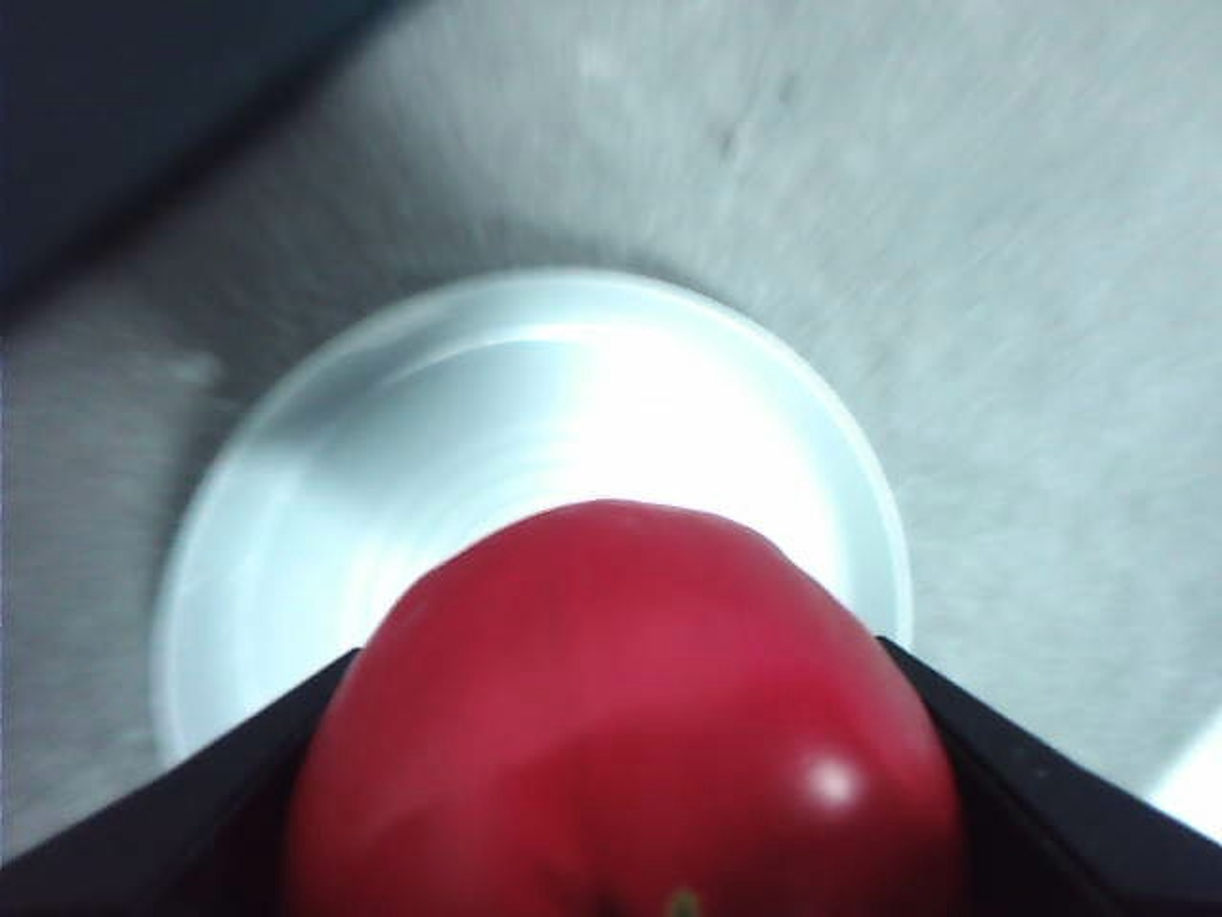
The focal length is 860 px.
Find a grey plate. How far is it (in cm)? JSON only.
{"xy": [287, 518], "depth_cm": 21.3}
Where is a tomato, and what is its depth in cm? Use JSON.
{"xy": [623, 719], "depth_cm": 7.4}
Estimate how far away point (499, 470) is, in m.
0.225
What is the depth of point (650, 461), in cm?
23.4
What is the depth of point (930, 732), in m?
0.088
